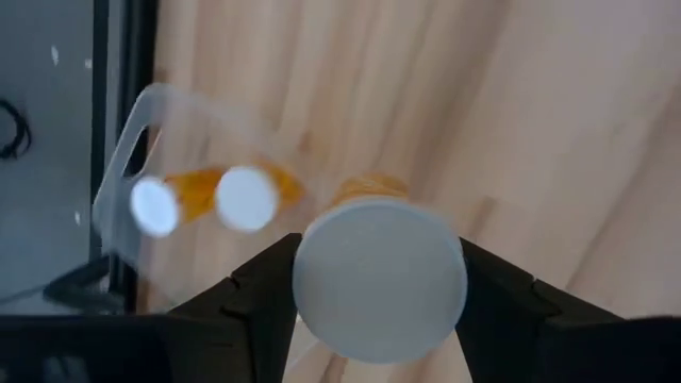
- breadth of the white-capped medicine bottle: 0.04 meters
